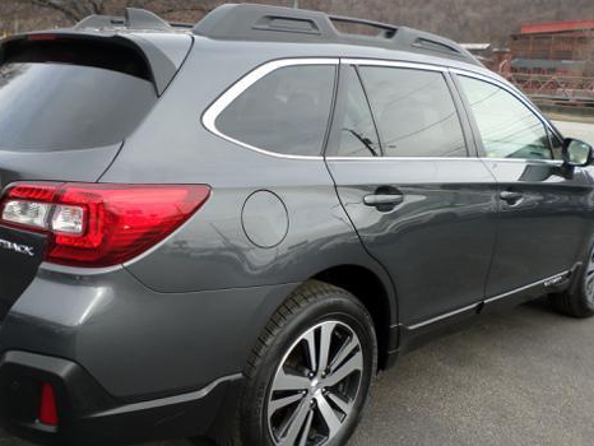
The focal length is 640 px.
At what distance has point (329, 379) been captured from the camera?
8.58ft

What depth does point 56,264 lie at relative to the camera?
193 cm

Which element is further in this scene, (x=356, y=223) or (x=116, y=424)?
(x=356, y=223)

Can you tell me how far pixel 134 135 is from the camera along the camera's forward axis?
2.04m

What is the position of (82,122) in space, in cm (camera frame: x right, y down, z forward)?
(-73, -34, 213)

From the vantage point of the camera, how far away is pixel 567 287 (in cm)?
432

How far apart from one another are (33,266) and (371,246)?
1.27 m

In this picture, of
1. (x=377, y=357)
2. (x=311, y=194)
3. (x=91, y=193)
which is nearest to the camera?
(x=91, y=193)

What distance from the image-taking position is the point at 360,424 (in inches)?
119

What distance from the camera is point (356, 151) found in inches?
105

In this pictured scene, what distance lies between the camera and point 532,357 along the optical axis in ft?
12.9

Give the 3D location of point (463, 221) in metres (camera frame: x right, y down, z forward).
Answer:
(0.78, -0.01, 3.08)

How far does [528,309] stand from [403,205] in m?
2.48

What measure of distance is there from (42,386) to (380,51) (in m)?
2.01

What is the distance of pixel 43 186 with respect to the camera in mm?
1951

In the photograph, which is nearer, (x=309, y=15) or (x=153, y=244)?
(x=153, y=244)

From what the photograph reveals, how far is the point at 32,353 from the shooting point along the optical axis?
6.19 ft

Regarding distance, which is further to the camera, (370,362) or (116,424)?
(370,362)

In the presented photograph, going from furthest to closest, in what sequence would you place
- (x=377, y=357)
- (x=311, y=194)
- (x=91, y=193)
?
1. (x=377, y=357)
2. (x=311, y=194)
3. (x=91, y=193)

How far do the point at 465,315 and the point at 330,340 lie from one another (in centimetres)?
104

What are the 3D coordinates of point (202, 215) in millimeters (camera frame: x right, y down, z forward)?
(-305, -23, 2051)

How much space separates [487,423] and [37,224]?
2267 millimetres

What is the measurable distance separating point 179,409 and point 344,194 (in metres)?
1.00
